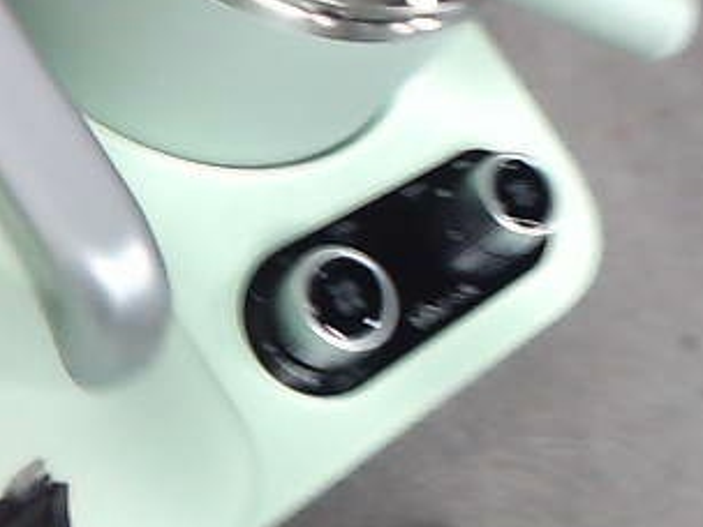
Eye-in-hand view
Side to side, the width of the knob at pixel [336, 297] is about 3.7 centimeters.
The scene depth at the knob at pixel [336, 297] is 31.4 centimeters.
